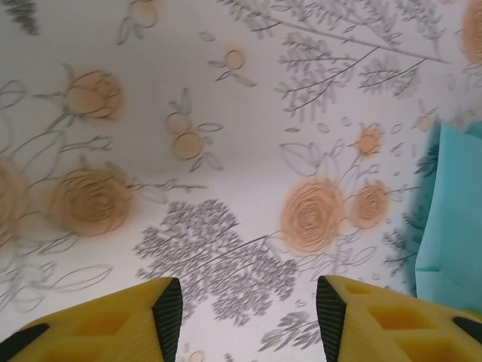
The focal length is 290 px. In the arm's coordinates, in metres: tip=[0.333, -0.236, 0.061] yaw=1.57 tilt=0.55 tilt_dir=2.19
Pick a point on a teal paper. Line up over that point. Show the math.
Teal paper: pixel (449, 259)
Going straight down, the gripper lands at: (204, 244)
Error right in the picture: about 0.171 m
Error up in the picture: about -0.038 m
Picture right, in the arm's axes = (cos(yaw), sin(yaw)) = (cos(1.57), sin(1.57)) = (0.001, 1.000)
Picture up, in the arm's axes = (-sin(yaw), cos(yaw)) = (-1.000, 0.001)
Move = error right * picture right + error up * picture up = 0.171 * (0.001, 1.000) + (-0.038) * (-1.000, 0.001) = (0.038, 0.171) m
New position = tip + move = (0.333, -0.236) + (0.038, 0.171) = (0.371, -0.065) m
Length of the move = sqrt(0.038^2 + 0.171^2) = 0.175 m
Lined up before moving (within 0.02 m)? 0.175 >= 0.02, so no
